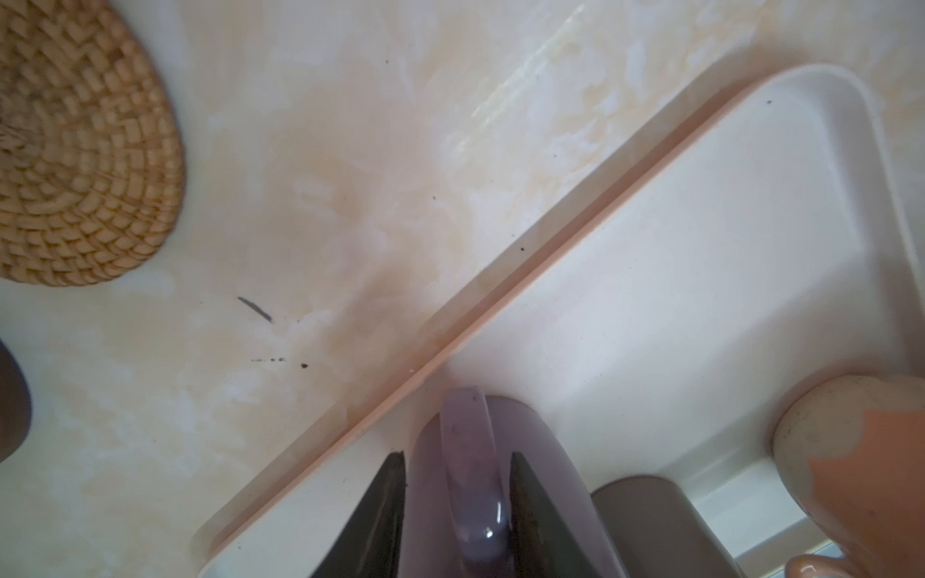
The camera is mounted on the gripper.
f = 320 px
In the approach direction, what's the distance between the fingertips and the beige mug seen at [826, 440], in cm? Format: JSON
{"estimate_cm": 4.5}
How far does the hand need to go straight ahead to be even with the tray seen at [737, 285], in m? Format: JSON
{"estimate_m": 0.071}
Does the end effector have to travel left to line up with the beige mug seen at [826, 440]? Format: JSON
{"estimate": false}
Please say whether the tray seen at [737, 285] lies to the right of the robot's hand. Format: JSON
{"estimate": true}
